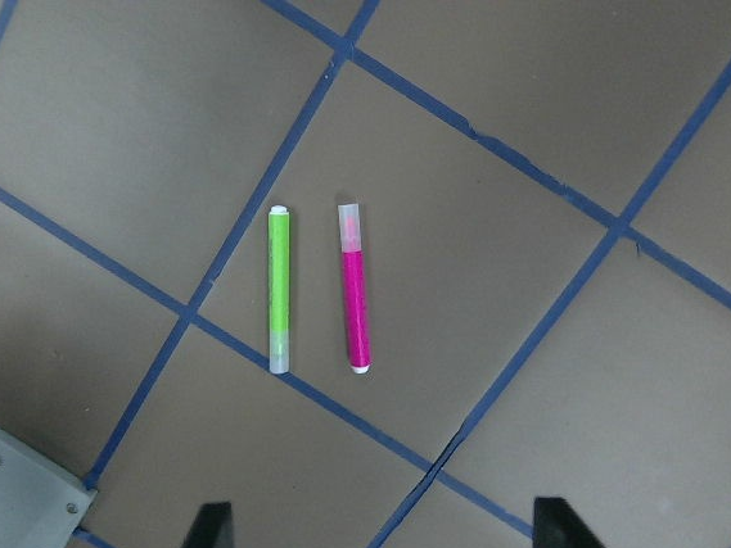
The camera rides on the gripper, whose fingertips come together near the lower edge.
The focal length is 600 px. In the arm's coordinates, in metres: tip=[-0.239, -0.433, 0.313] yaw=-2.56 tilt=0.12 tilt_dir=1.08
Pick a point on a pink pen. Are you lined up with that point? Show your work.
Pink pen: at (350, 212)
Going straight down, the gripper lands at: (396, 312)
Error right in the picture ≈ -0.034 m
Error up in the picture ≈ 0.079 m
Picture right, in the arm's axes = (cos(yaw), sin(yaw)) = (cos(-2.56), sin(-2.56)) = (-0.836, -0.549)
Picture up, in the arm's axes = (-sin(yaw), cos(yaw)) = (0.549, -0.836)
Move = error right * picture right + error up * picture up = -0.034 * (-0.836, -0.549) + 0.079 * (0.549, -0.836) = (0.072, -0.047) m
Target = tip + move = (-0.239, -0.433) + (0.072, -0.047) = (-0.167, -0.480) m
Length of the move = sqrt(0.072^2 + (-0.047)^2) = 0.086 m
Lined up (within 0.02 m)? 0.086 >= 0.02, so no
